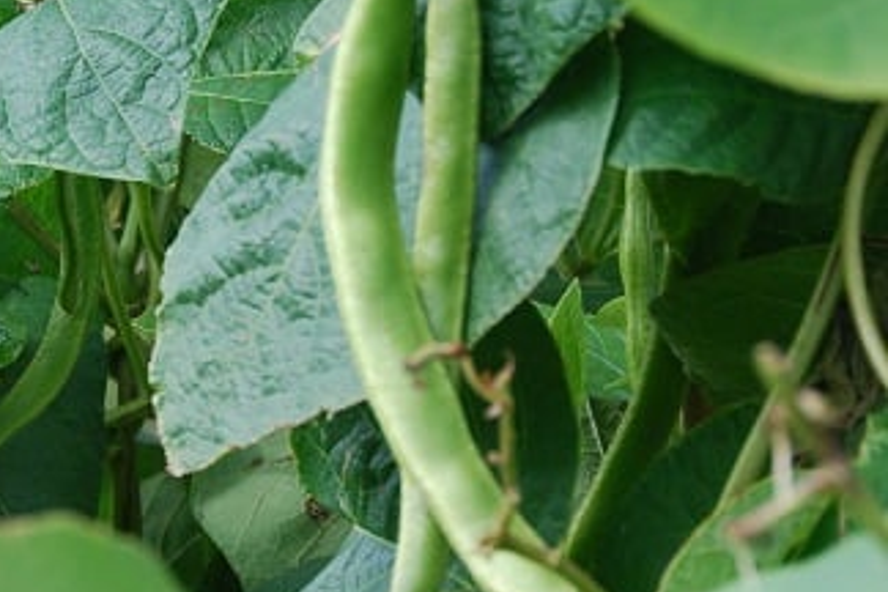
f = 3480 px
Between the curved bean pod @ 396,289 and the large green leaf @ 86,67, what's closest to the camera? the curved bean pod
Find the distance between the green leaf @ 283,283 and the camera. A rough figure will do. 88 cm
